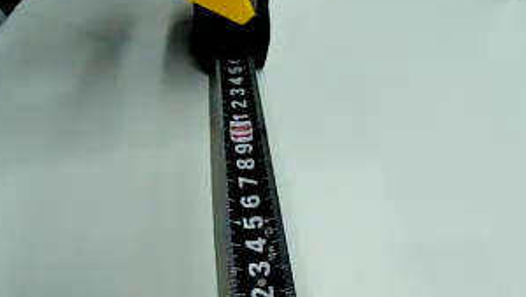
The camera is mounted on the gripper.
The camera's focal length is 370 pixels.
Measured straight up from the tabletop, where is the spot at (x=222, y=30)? Approximately 3 cm.
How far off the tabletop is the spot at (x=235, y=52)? Approximately 2 cm.
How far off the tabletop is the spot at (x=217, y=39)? Approximately 3 cm.
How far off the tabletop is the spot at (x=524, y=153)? Approximately 0 cm.
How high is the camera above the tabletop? Approximately 14 cm.
